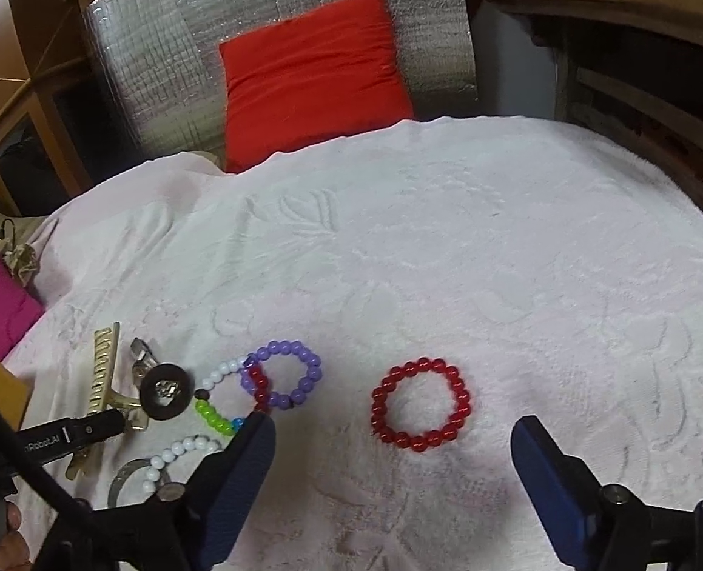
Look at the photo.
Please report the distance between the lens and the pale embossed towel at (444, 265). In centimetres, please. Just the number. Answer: 28.8
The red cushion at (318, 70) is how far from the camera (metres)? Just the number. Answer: 0.694
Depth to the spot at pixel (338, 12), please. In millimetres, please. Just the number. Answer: 687
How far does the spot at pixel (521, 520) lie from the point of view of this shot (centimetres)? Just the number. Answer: 13.9
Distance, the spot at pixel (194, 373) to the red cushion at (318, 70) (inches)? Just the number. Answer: 26.6
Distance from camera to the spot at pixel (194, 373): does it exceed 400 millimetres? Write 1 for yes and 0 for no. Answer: 0
